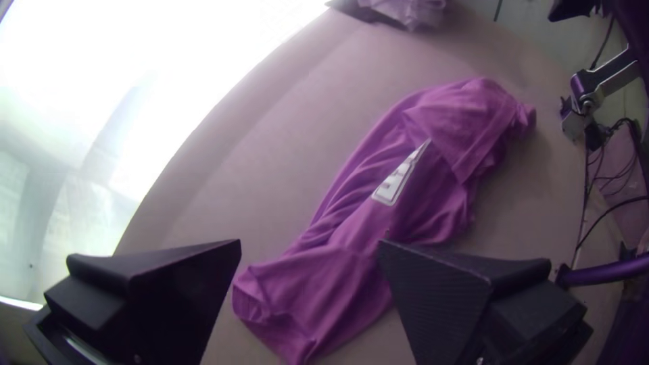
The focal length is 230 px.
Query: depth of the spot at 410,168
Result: 0.264 meters from the camera.
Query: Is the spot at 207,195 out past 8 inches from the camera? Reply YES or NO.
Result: YES
